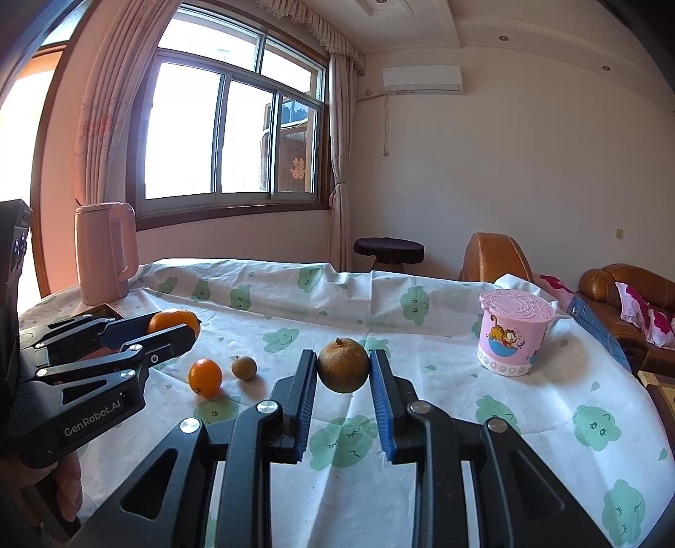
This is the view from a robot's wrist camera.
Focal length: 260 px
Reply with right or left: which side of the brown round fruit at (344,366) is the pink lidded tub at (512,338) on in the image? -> right
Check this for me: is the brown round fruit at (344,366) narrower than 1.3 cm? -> No
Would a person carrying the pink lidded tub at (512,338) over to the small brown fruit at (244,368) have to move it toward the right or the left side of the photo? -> left
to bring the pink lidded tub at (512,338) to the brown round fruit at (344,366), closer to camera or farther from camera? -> closer
